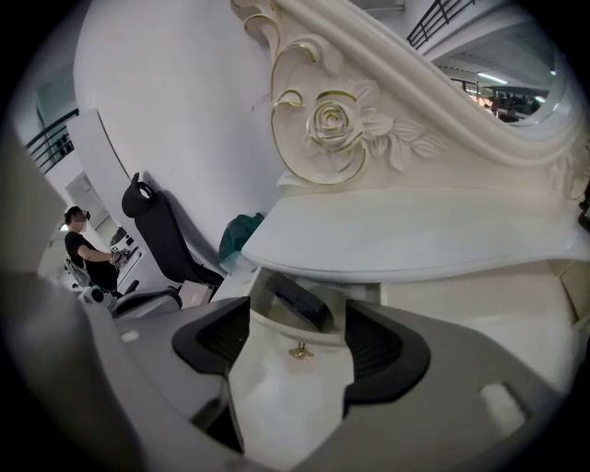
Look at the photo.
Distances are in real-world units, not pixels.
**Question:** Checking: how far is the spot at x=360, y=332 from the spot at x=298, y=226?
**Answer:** 5.1 inches.

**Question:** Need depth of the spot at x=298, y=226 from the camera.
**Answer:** 6.8 inches.

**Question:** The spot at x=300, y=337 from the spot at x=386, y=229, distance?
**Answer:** 5.0 inches.

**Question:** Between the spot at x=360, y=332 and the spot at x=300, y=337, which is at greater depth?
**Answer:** The spot at x=300, y=337.

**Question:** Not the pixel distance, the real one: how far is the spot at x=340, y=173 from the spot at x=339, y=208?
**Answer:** 2.0 inches.

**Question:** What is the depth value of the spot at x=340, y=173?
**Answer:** 7.0 inches.

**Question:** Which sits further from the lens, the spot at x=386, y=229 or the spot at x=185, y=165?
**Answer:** The spot at x=185, y=165.

